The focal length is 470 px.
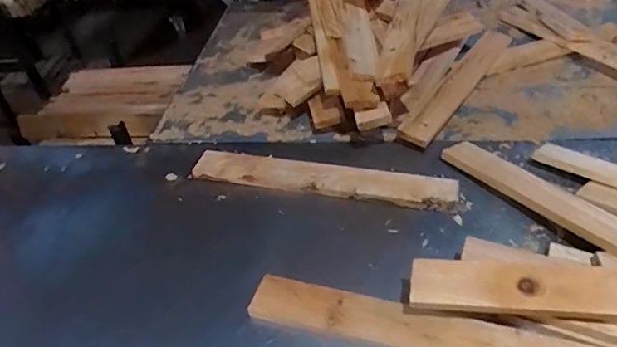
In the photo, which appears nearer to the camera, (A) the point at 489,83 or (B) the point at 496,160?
(B) the point at 496,160

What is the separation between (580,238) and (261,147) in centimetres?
65.9

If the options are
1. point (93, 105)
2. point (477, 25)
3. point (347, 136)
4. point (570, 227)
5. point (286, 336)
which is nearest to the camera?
point (286, 336)

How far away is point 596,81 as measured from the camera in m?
1.099

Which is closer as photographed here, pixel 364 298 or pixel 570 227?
pixel 364 298

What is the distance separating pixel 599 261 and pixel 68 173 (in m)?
1.049

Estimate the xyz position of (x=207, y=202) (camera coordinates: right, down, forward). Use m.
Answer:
(-0.199, 0.058, 0.933)

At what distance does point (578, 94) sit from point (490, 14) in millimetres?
422

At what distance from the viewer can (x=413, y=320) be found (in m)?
0.651

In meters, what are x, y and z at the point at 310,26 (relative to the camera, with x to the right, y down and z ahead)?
(0.006, -0.351, 1.127)

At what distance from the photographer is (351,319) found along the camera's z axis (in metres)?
0.659

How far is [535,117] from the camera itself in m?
1.022

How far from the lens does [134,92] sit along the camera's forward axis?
5.158 feet

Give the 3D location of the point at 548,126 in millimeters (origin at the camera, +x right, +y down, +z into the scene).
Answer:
(520, -102, 993)

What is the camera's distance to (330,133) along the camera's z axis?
1034mm

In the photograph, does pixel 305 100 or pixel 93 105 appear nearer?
pixel 305 100

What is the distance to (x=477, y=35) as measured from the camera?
4.046ft

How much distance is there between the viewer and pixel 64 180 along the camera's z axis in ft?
3.535

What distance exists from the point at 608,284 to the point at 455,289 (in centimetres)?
19.9

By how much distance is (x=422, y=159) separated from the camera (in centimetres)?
95.0

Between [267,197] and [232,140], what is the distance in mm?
204

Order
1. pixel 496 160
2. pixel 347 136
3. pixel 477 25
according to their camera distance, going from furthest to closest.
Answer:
pixel 477 25
pixel 347 136
pixel 496 160

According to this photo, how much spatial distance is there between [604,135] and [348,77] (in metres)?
0.543
